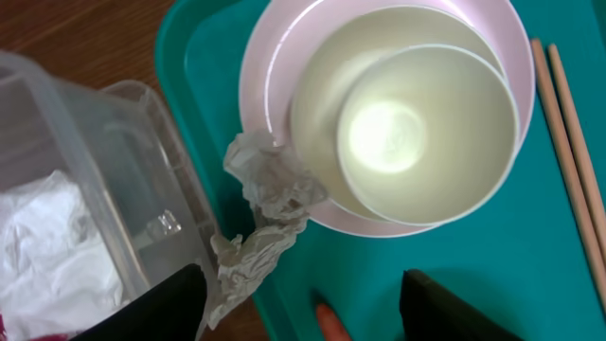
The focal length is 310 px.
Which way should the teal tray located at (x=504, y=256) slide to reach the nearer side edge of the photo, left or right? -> Right.
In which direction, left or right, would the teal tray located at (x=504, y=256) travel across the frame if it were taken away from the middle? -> Right.
